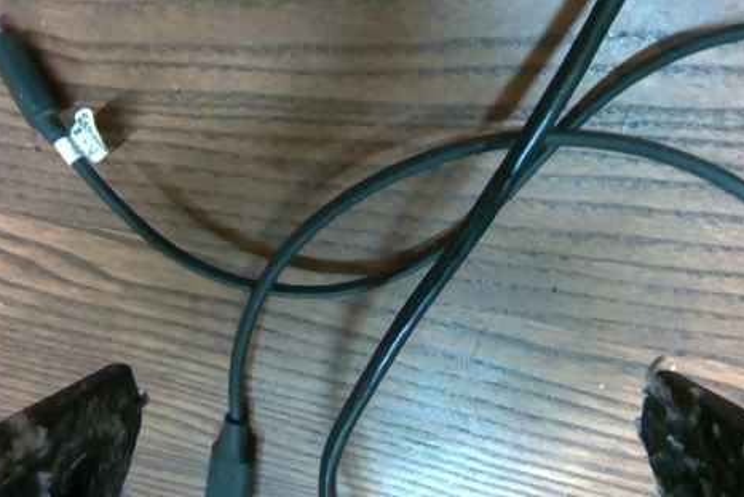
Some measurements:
To line the gripper up with the small plug near <230, 464>, it needs to move 4.9 cm to the left.
In the photo, the small white tag near <85, 138> is found to the left of the gripper.
The along-axis distance from the fingertips to the small white tag near <85, 138> works out to 5.0 cm.
In the eye-in-hand camera, the up/down gap between the gripper's aim and the small plug near <230, 464> is 6.6 cm down.
